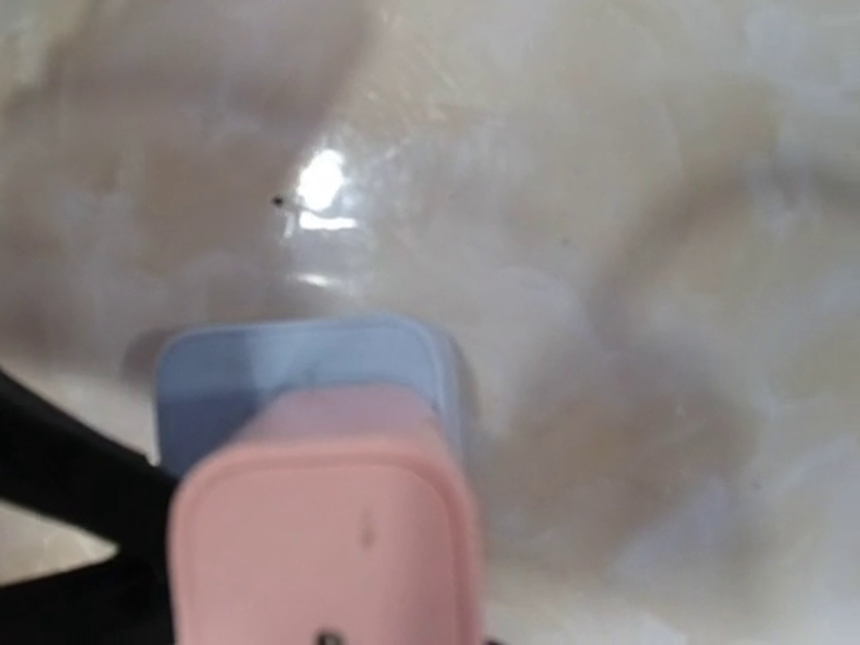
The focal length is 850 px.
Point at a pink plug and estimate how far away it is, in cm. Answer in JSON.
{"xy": [324, 545], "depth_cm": 7.2}
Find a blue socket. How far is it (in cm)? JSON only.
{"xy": [299, 370], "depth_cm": 11.7}
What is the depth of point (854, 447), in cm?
13.2
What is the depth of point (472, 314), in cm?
14.4
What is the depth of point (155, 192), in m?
0.155
